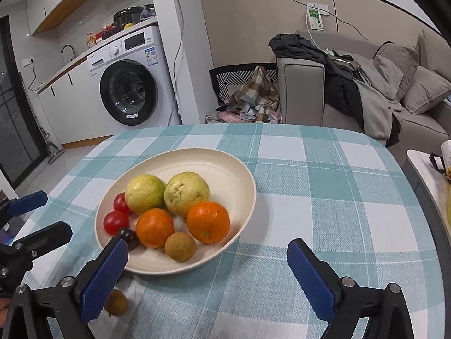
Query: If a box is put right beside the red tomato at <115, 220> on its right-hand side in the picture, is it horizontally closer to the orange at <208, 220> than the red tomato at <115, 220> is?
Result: Yes
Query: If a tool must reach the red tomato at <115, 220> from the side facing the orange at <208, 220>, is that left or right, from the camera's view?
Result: Right
